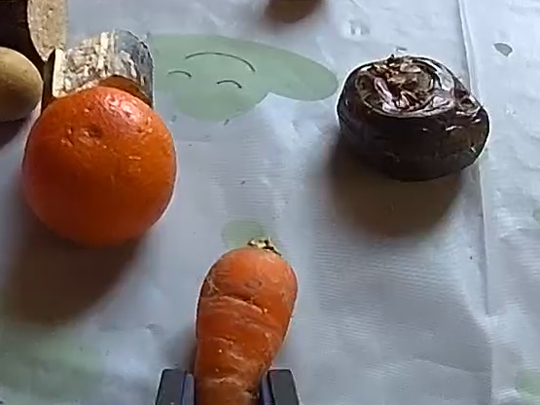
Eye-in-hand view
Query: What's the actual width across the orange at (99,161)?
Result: About 3.8cm.
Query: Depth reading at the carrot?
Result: About 13.0cm.
